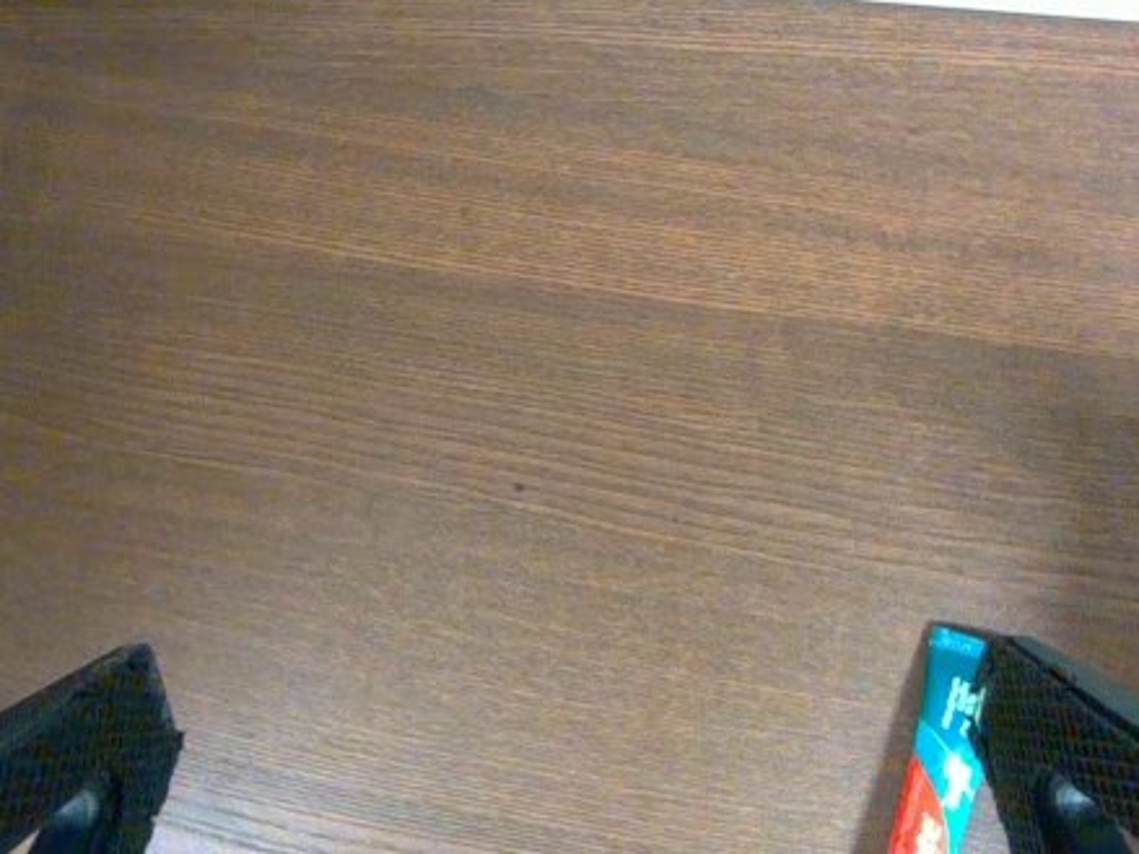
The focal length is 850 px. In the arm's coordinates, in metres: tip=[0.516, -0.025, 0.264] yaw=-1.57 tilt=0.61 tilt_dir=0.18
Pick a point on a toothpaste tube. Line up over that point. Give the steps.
Toothpaste tube: at (948, 772)
Spot straight below the gripper: (655, 558)
Offset right in the image ≈ 0.114 m
Offset up in the image ≈ -0.079 m
Image right, in the arm's axes = (cos(yaw), sin(yaw)) = (cos(-1.57), sin(-1.57)) = (0.001, -1.000)
Image up, in the arm's axes = (-sin(yaw), cos(yaw)) = (1.000, 0.001)
Move = offset right * image right + offset up * image up = 0.114 * (0.001, -1.000) + (-0.079) * (1.000, 0.001) = (-0.079, -0.114) m
Goal = tip + move = (0.516, -0.025) + (-0.079, -0.114) = (0.437, -0.139) m
Length of the move = sqrt((-0.079)^2 + (-0.114)^2) = 0.139 m
Lined up before moving (within 0.02 m)? 0.139 >= 0.02, so no
